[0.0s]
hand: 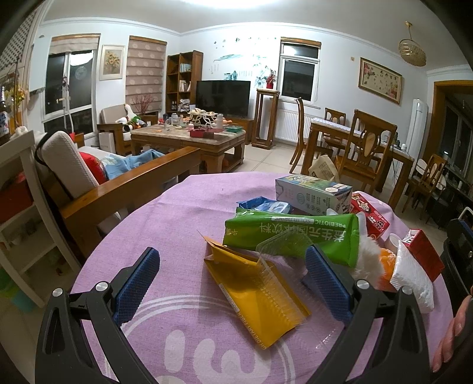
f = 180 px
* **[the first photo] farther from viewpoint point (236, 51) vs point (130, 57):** point (236, 51)
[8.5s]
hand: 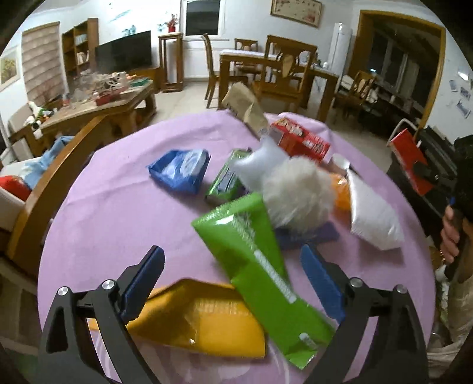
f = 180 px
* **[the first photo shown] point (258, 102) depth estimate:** 3.00 m
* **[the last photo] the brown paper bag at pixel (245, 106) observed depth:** 0.30 m
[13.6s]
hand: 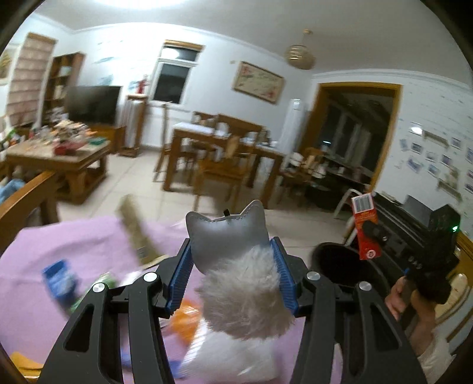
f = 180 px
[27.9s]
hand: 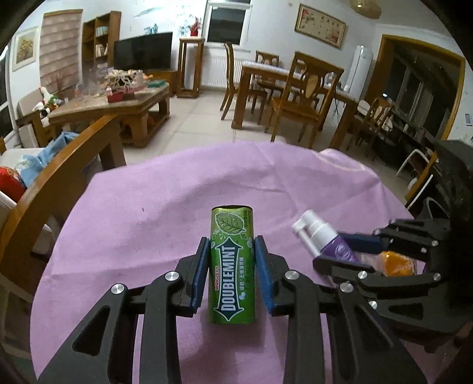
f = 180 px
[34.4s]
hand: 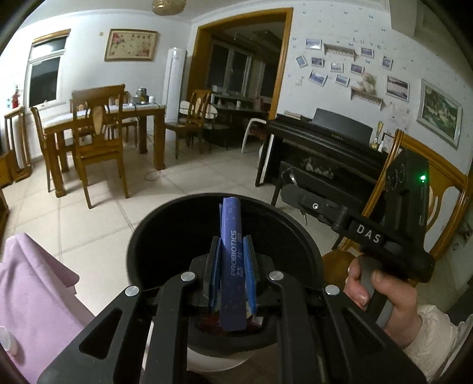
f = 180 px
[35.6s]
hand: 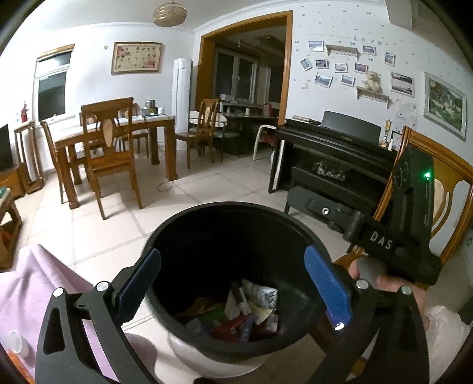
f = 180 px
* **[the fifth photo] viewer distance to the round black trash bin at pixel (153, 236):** 0.25 m
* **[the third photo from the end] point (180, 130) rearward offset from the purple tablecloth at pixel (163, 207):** 1.67 m
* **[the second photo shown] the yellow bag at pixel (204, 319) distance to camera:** 0.11 m
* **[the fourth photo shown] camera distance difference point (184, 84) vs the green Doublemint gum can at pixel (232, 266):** 2.66 m
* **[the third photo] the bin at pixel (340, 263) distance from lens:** 0.48 m
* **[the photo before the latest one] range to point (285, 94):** 1.97 m
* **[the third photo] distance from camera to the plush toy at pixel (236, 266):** 0.11 m
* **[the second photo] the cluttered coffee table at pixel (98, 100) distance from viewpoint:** 1.19 m
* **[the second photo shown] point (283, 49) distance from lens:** 1.08 m
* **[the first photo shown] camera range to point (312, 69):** 2.64 m
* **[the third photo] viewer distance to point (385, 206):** 1.41 m
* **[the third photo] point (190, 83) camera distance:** 2.98 m
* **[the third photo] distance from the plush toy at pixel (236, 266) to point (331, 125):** 5.02 m
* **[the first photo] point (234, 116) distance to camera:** 3.32 m
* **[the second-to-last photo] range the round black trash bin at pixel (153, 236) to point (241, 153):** 3.01 m
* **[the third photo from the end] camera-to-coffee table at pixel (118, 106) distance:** 1.17 m
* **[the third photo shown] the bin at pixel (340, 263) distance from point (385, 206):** 1.56 m
